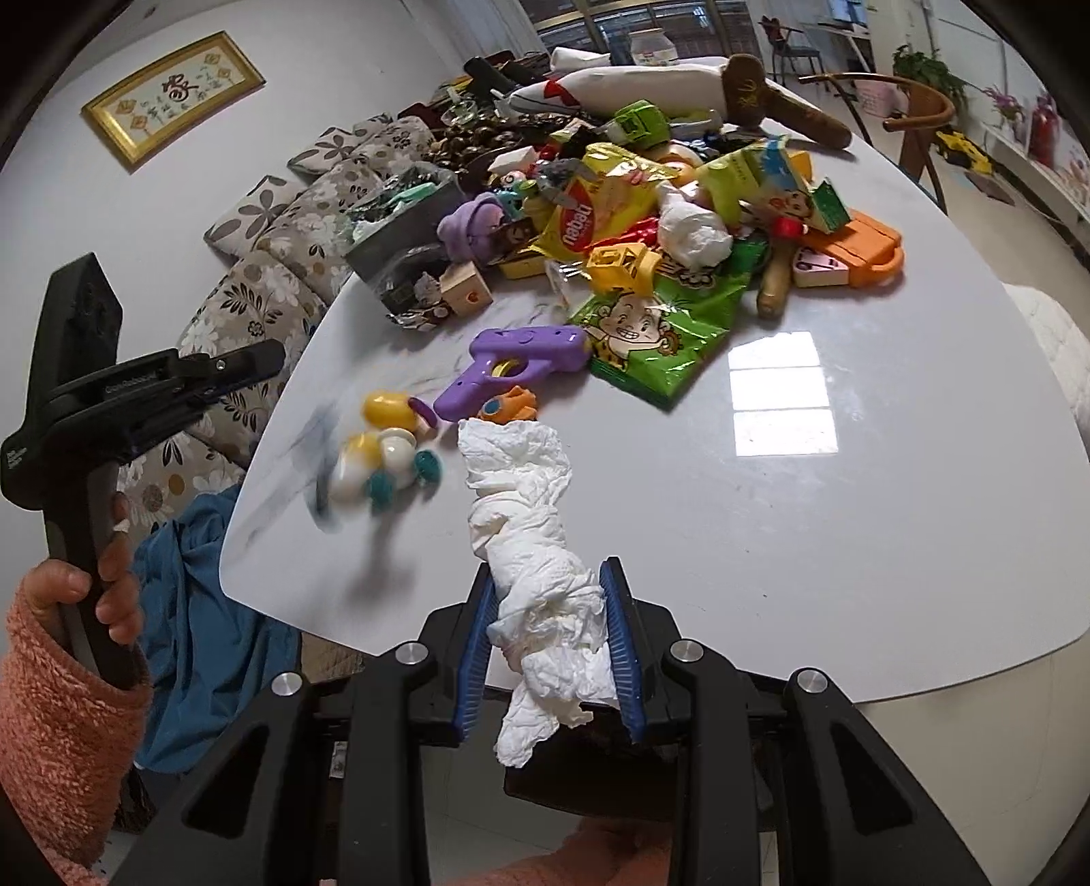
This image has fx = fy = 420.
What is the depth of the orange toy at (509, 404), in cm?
25.8
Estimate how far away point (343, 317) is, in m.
0.49
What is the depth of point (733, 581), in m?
0.17
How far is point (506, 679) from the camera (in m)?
0.19
